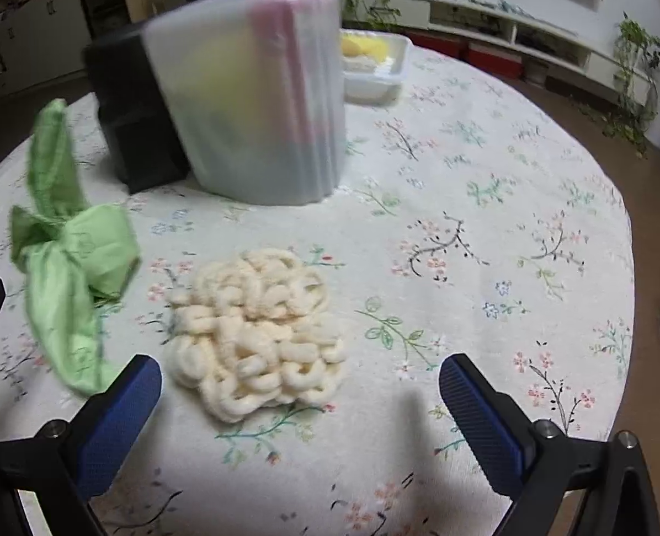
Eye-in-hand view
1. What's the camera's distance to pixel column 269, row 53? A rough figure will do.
It's 13 centimeters away.
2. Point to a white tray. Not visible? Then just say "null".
column 376, row 66
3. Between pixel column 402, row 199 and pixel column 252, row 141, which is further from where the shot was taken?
pixel column 402, row 199
